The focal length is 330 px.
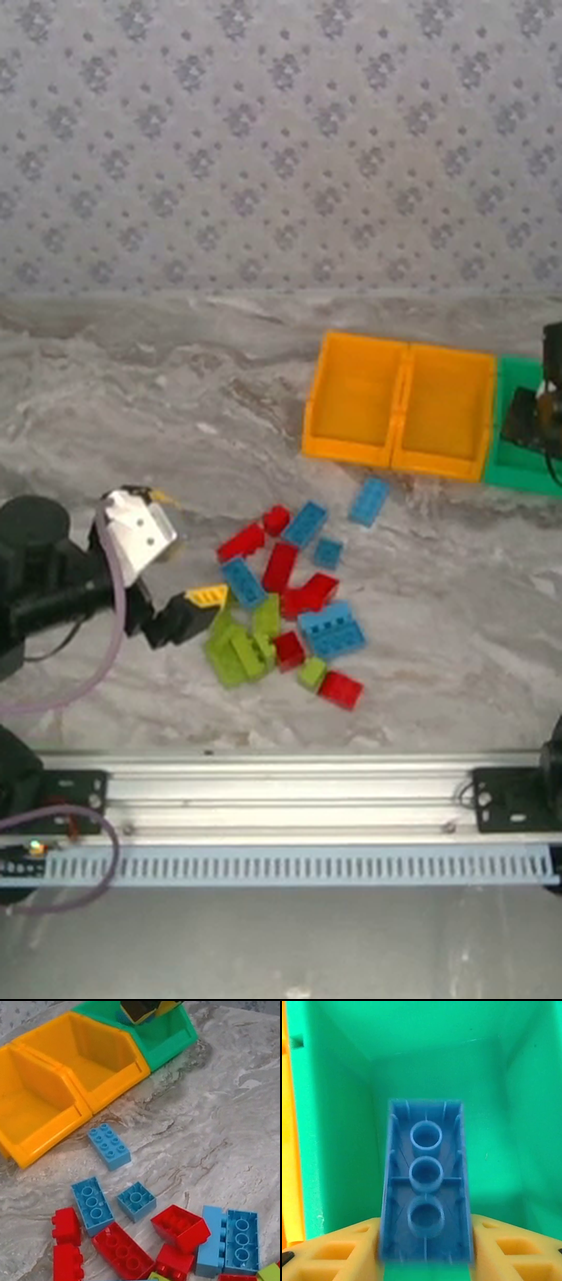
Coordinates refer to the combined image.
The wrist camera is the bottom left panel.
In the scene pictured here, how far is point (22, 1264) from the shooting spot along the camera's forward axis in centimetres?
34.0

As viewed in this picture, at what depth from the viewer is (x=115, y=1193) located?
1.290 feet

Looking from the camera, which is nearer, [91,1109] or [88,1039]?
[91,1109]

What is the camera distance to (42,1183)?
1.351 feet

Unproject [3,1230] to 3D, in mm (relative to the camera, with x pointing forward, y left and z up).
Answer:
(369, 157, -103)

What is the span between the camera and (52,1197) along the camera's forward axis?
0.40 metres

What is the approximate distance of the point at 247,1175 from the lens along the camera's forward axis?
1.302 ft

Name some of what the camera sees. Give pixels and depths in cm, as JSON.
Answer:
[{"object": "orange bins", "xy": [23, 1100], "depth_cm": 52.5}, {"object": "green bin", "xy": [169, 1033], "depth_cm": 58.9}]

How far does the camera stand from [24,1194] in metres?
0.40

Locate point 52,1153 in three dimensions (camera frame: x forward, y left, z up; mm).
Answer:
(446, 120, -17)

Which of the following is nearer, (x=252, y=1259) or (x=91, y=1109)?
(x=252, y=1259)

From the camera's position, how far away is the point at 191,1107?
1.604 ft

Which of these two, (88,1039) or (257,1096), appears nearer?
(257,1096)

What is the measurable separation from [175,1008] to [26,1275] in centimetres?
45.8

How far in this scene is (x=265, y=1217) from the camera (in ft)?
1.17

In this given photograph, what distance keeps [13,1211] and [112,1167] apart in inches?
5.16

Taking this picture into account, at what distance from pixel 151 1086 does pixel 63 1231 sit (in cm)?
28.5
